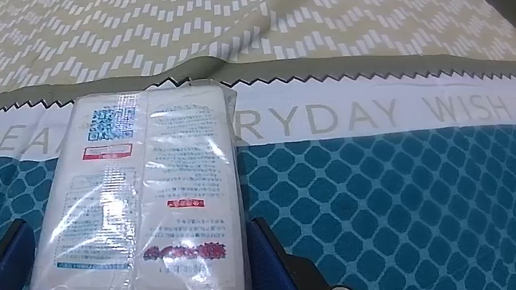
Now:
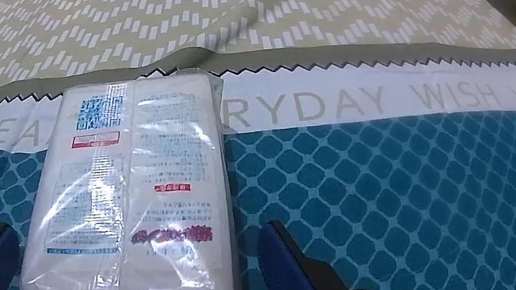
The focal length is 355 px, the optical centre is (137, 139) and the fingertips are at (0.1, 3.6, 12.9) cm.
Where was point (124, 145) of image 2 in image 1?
[137, 158]
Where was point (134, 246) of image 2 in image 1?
[146, 262]
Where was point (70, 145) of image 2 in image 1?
[82, 156]
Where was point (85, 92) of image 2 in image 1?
[97, 102]
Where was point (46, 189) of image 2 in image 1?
[57, 200]
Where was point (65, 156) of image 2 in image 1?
[76, 167]
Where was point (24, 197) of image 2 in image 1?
[32, 206]
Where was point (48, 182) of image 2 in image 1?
[58, 193]
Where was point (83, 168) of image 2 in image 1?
[94, 181]
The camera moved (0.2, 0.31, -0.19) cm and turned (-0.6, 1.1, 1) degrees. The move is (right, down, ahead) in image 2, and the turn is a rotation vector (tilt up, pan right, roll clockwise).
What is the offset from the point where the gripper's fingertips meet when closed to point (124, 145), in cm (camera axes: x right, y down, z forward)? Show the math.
Same point in image 1: (137, 158)
Lens distortion: small
Corrected for the turn = (137, 158) rotated by (0.6, -1.1, -1) degrees = (130, 154)
Parallax in y = 154 - 145 = 9 px, too small to triangulate
Estimated depth ~ 11.5 cm
Right of the camera = (x - centre x) * depth / focal length = (124 - 137) * 11.5 / 355 = -0.4 cm
Down from the camera = (y - centre y) * depth / focal length = (145 - 139) * 11.5 / 355 = 0.2 cm
From the fingertips = (right, down, depth) - fingertips = (-0.4, 0.2, 11.5) - (0.1, 3.6, 12.9) = (-0.5, -3.4, -1.4) cm
Would closing now pinch that exact spot? no
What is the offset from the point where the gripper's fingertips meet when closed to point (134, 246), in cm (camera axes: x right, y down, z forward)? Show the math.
Same point in image 1: (146, 262)
Lens distortion: too large to triangulate
Estimated depth ~ 9.3 cm
Right of the camera = (x - centre x) * depth / focal length = (134 - 137) * 9.3 / 355 = -0.1 cm
Down from the camera = (y - centre y) * depth / focal length = (246 - 139) * 9.3 / 355 = 2.8 cm
From the fingertips = (right, down, depth) - fingertips = (-0.1, 2.8, 9.3) - (0.1, 3.6, 12.9) = (-0.2, -0.8, -3.6) cm
Would closing now pinch that exact spot? maybe
